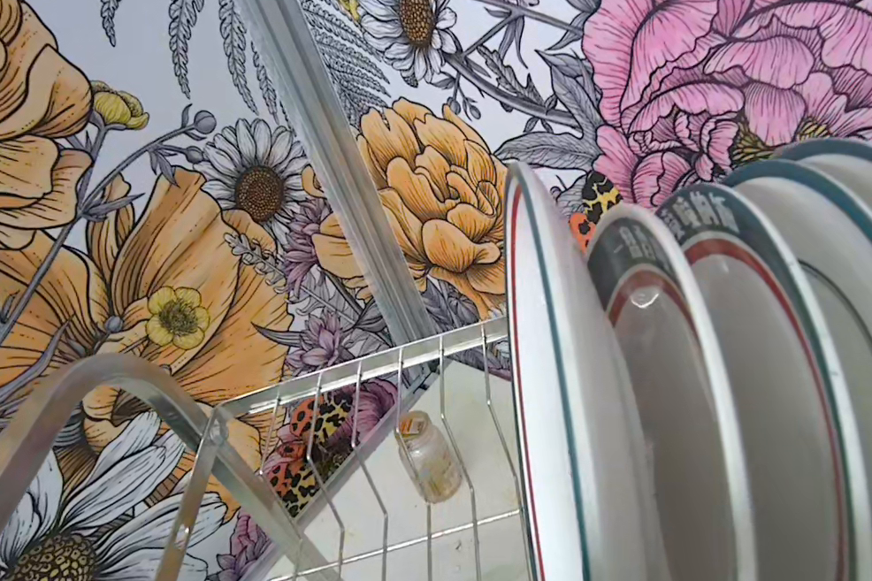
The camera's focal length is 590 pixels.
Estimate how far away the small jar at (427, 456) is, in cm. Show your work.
True span ≈ 10.1 cm
Endpoints: (407, 412), (447, 498)
Span in the image = √((447 - 407)² + (498 - 412)²) = 95 px
Distance = focal length · true span / span in the image = 590 · 10.1 / 95 = 62.7 cm
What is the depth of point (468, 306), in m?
0.72
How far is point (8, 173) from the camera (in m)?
0.44
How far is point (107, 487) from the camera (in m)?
0.54
